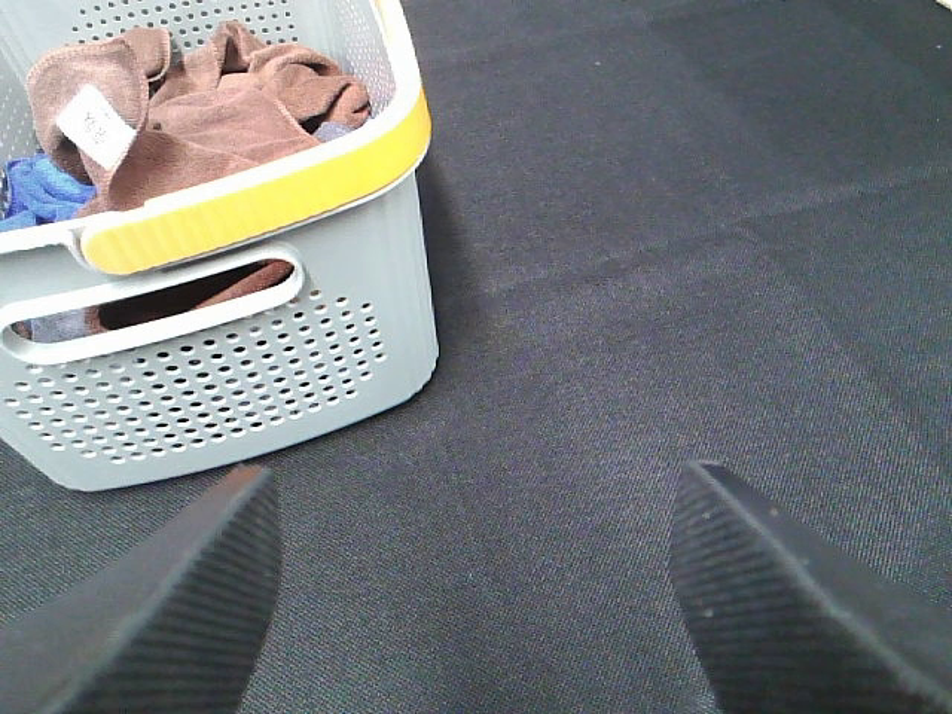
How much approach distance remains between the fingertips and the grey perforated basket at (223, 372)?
0.220 metres

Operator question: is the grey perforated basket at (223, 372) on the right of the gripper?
nope

